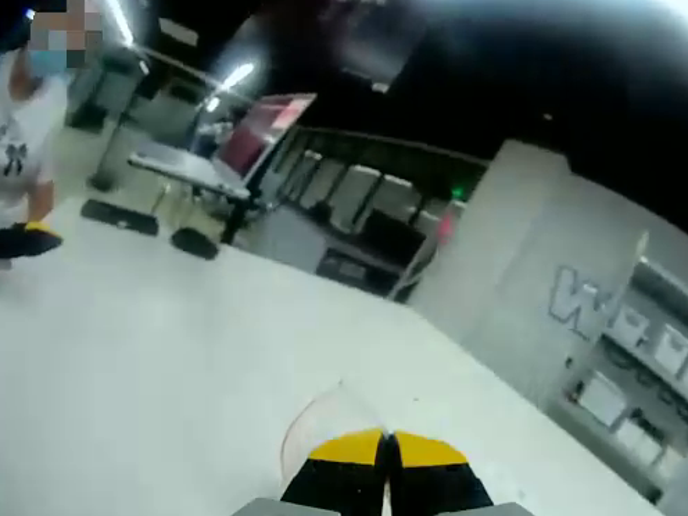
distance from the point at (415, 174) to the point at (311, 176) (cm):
206.5
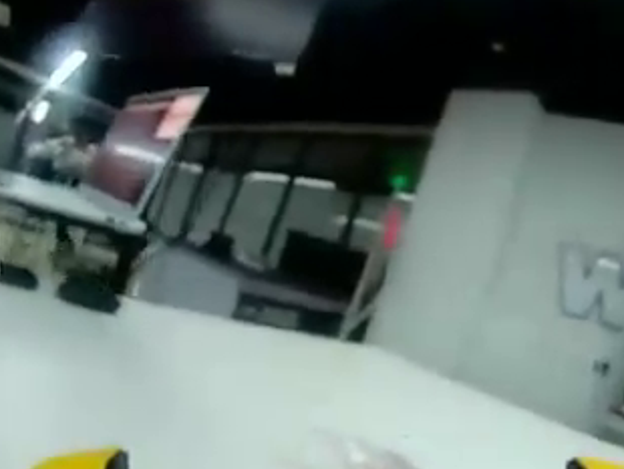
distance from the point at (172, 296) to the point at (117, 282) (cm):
177.2
